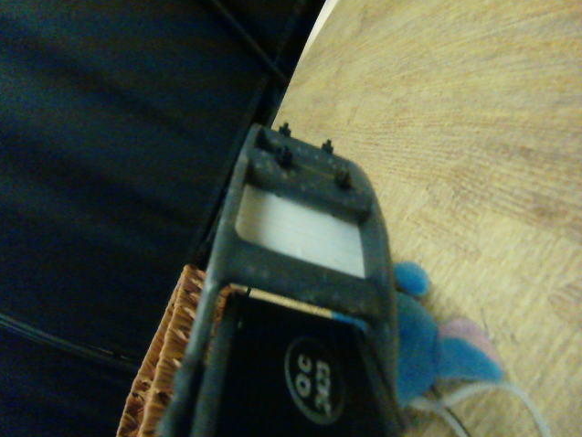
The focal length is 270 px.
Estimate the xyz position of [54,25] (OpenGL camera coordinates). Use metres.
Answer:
(-0.389, 0.320, -0.410)

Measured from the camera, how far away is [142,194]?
0.529 metres

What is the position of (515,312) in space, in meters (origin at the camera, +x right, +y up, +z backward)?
(0.072, -0.030, -0.098)

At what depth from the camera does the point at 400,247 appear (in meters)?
0.149

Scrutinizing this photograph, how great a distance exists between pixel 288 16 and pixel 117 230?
0.533 meters

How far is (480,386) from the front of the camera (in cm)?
9.9

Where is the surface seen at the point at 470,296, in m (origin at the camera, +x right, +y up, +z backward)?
(0.066, -0.029, -0.111)

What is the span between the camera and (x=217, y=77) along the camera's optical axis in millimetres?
528

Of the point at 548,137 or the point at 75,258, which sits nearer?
the point at 548,137

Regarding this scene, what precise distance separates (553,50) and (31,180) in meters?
0.656

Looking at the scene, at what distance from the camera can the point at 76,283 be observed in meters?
0.518

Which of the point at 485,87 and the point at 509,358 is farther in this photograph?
the point at 485,87

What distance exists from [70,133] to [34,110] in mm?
63

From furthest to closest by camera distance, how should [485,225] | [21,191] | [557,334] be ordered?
1. [21,191]
2. [485,225]
3. [557,334]

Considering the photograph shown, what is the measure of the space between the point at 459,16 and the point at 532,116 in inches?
4.04

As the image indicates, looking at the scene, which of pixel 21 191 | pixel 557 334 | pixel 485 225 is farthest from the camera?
pixel 21 191

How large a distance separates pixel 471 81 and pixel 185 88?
19.83 inches

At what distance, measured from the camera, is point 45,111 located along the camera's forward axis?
17.21 inches

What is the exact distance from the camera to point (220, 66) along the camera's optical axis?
52.4 cm

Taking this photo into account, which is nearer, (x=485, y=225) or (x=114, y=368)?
(x=485, y=225)

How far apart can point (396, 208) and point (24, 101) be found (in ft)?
1.966

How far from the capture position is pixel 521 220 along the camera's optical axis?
0.348ft

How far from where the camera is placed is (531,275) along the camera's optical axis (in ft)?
0.321
